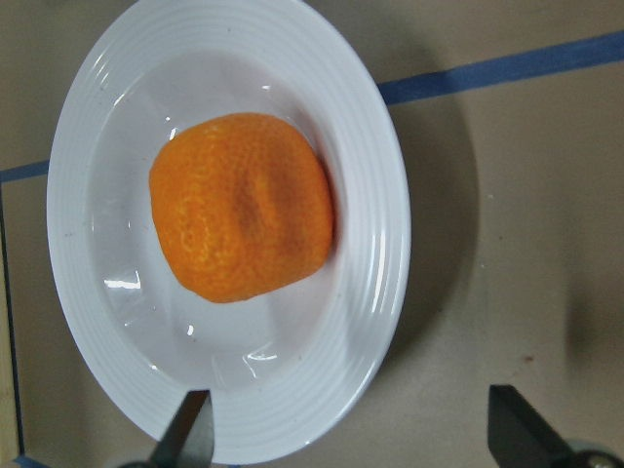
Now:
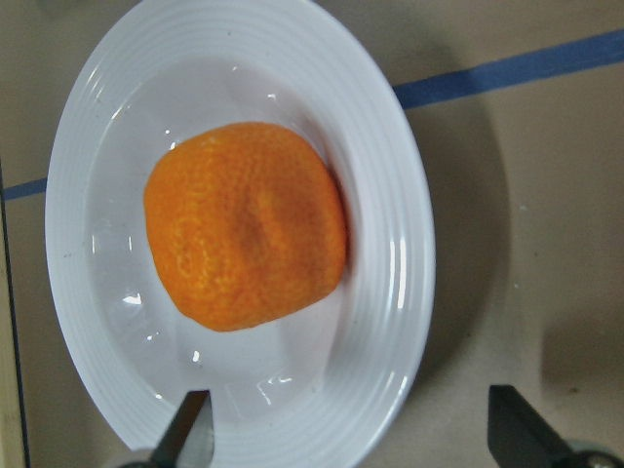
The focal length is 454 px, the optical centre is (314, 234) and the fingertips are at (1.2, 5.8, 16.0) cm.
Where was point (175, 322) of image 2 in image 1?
[171, 298]
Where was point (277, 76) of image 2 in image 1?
[272, 71]
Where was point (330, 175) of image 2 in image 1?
[319, 162]
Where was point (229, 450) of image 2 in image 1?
[222, 415]
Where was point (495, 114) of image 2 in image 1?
[468, 112]
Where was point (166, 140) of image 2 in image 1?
[166, 127]
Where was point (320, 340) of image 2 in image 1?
[306, 313]
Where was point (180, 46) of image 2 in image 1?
[182, 39]
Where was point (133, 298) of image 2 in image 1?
[131, 276]
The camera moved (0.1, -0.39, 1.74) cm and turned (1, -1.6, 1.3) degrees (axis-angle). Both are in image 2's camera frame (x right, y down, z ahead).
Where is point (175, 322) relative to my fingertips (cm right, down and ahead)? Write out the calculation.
Same point in image 1: (171, 298)
Lens distortion: small
With the camera's turn undone = (171, 298) rotated by (-1, 1.6, -1.3) degrees = (186, 309)
Parallax in y = 309 - 322 = -13 px
Pixels from centre = 309 - 234 = 75 px
Depth = (focal length * move down - pixels from centre * move ahead) / parallax = (454 * (-0.39) - 75 * 1.74) / (-13) = (-177.06 - 130.5) / (-13) = -307.56 / (-13) = 23.7 cm
Right of the camera = (x - centre x) * depth / focal length = (175 - 314) * 23.7 / 454 = -7.3 cm
Down from the camera = (y - centre y) * depth / focal length = (322 - 234) * 23.7 / 454 = 4.6 cm
From the fingertips = (right, down, depth) - fingertips = (-7.3, 4.6, 23.7) - (1.2, 5.8, 16.0) = (-8.5, -1.2, 7.7) cm
Between the fingers? no
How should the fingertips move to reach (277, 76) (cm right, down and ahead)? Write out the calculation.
Same point in image 1: (272, 71)
Lens distortion: small
With the camera's turn undone = (272, 71) rotated by (-1, 1.6, -1.3) degrees = (281, 81)
Parallax in y = 81 - 76 = 5 px, too small to triangulate
Depth by eye: about 17.5 cm
Right of the camera = (x - centre x) * depth / focal length = (277 - 314) * 17.5 / 454 = -1.4 cm
Down from the camera = (y - centre y) * depth / focal length = (76 - 234) * 17.5 / 454 = -6.1 cm
From the fingertips = (right, down, depth) - fingertips = (-1.4, -6.1, 17.5) - (1.2, 5.8, 16.0) = (-2.6, -11.9, 1.5) cm
Between the fingers? no
